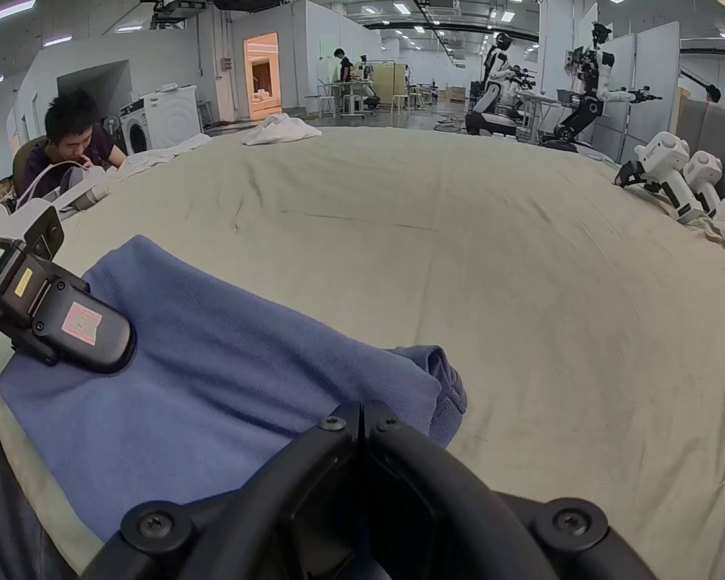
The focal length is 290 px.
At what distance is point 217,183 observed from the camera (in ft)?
1.493

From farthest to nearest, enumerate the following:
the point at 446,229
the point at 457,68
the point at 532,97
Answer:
the point at 457,68 > the point at 532,97 > the point at 446,229

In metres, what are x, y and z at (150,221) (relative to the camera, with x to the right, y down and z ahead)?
(-0.306, -0.094, 0.344)

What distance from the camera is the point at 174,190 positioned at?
45.2 centimetres

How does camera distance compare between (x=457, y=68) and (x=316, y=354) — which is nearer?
(x=316, y=354)

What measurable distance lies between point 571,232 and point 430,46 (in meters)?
7.232

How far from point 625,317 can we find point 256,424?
28.1 centimetres

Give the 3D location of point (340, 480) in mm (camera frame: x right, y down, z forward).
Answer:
(-7, 55, 74)

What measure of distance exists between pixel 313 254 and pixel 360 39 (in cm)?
771.8

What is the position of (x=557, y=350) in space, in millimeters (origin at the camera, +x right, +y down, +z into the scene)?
(130, 42, 165)

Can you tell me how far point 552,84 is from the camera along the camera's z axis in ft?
11.785

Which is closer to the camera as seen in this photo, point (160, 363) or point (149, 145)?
point (160, 363)

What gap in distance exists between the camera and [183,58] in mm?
4635

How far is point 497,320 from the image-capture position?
19.0cm

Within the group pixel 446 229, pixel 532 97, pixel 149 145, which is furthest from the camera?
pixel 532 97

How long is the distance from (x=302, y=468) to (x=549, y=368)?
160 millimetres

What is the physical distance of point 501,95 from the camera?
120.46 inches

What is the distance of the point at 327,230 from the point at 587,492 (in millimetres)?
296

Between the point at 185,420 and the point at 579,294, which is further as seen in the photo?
the point at 579,294

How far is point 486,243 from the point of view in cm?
27.1

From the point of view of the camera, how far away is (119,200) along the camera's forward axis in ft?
1.512

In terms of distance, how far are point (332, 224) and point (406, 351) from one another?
0.193 meters

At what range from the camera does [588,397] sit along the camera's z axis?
0.444 ft
